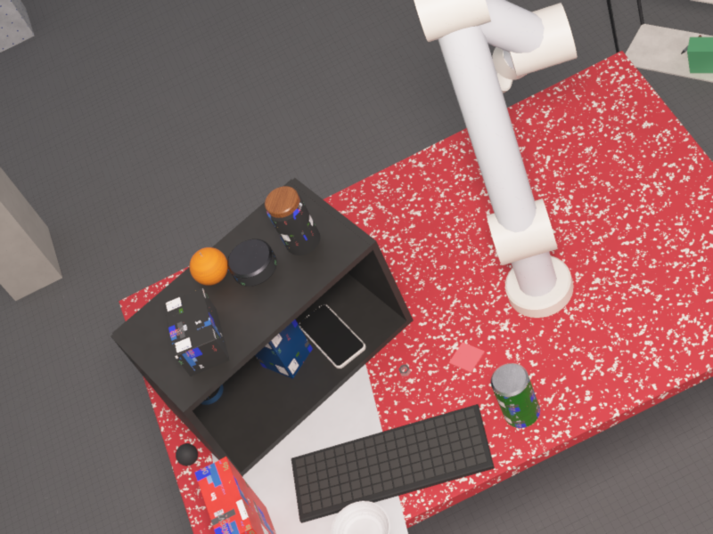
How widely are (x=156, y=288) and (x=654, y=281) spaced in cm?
102.9

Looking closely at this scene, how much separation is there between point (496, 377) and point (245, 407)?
522 mm

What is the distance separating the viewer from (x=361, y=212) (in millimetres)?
2701

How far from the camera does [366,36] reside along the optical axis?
166.71 inches

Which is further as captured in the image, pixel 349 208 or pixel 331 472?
pixel 349 208

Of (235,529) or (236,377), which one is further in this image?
(236,377)

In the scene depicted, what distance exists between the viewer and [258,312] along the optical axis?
2.284 m

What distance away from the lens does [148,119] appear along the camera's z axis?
14.124 ft

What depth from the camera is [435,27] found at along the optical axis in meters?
1.987

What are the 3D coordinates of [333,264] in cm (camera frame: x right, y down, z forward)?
(-4.0, -0.4, 229.8)

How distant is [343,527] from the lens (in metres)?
2.280

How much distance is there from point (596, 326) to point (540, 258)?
6.80 inches

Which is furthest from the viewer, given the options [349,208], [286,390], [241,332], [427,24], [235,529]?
[349,208]

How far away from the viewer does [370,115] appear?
4022 mm

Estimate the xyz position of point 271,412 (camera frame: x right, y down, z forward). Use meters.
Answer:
(-0.161, 0.275, 2.459)

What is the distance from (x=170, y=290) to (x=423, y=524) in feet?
3.628

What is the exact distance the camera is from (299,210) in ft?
7.377
